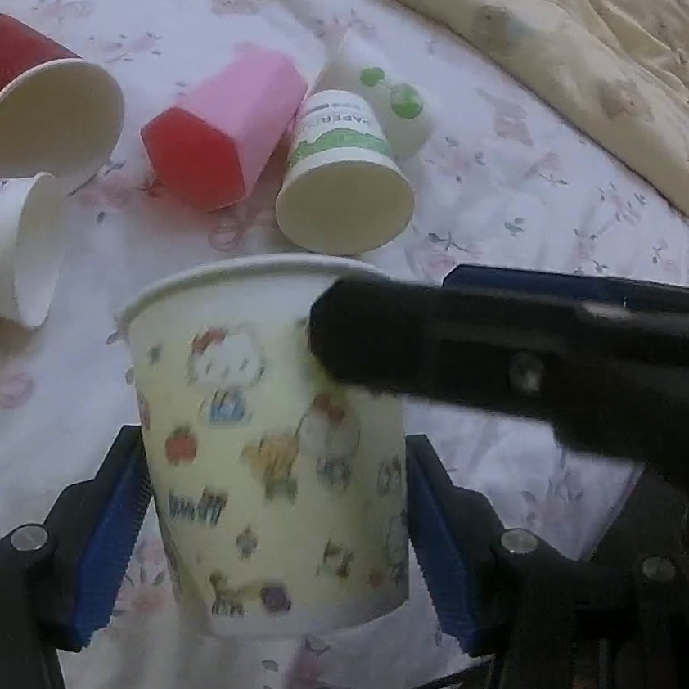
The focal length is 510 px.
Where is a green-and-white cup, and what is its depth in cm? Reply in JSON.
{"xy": [343, 169], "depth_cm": 23.7}
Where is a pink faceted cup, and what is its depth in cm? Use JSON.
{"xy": [225, 123], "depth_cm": 23.6}
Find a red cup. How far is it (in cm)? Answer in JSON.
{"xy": [28, 91], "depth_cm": 19.4}
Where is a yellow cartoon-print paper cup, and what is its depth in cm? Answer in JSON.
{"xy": [271, 452], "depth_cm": 8.0}
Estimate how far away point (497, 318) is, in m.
0.067
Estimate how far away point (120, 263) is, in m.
0.255
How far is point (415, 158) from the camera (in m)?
0.343
